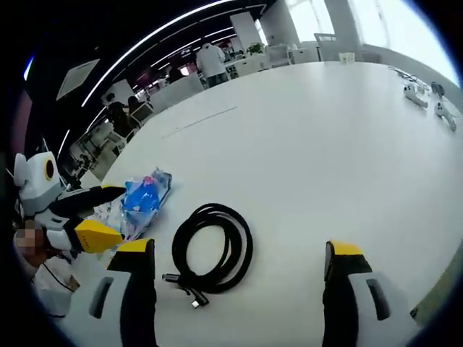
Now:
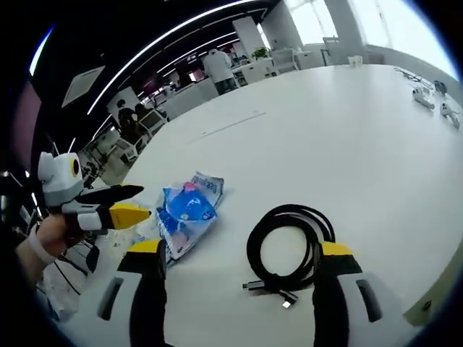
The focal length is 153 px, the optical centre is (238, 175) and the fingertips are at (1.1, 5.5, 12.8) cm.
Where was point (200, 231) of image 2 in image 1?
[144, 221]
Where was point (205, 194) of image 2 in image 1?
[157, 188]
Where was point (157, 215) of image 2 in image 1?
[120, 207]
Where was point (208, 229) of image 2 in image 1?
[152, 220]
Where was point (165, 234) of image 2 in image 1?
[123, 225]
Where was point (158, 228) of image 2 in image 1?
[120, 219]
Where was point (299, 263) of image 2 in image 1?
[216, 263]
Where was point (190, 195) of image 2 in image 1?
[146, 189]
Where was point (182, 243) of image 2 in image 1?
[130, 231]
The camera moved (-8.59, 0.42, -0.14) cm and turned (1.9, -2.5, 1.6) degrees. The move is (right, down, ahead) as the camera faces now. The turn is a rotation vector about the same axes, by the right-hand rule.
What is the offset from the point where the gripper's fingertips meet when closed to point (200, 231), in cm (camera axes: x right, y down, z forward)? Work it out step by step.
Same point in image 1: (144, 221)
Lens distortion: too large to triangulate
Estimated depth: about 21.1 cm
Right of the camera: about -5.7 cm
Down from the camera: about 8.3 cm
Offset = (right, down, depth) - fingertips = (-5.7, 8.3, 21.1) - (1.1, 5.5, 12.8) = (-6.8, 2.8, 8.3) cm
Would the fingertips close on that exact spot? no
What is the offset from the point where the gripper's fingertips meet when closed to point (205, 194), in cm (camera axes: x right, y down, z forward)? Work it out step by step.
Same point in image 1: (157, 188)
Lens distortion: too large to triangulate
Estimated depth: about 28.5 cm
Right of the camera: about -6.3 cm
Down from the camera: about 3.7 cm
Offset = (right, down, depth) - fingertips = (-6.3, 3.7, 28.5) - (1.1, 5.5, 12.8) = (-7.4, -1.8, 15.7) cm
Would the fingertips close on that exact spot? no
